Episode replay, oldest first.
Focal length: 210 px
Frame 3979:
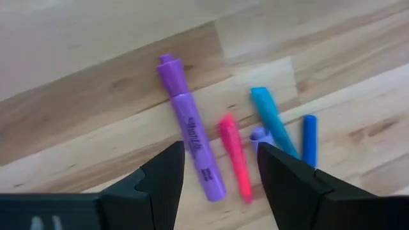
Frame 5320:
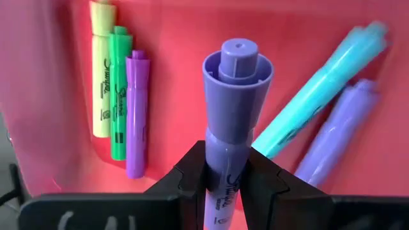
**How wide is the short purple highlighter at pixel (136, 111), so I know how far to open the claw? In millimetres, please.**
18 mm

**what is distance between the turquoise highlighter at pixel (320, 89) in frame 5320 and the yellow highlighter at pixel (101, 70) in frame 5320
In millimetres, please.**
170 mm

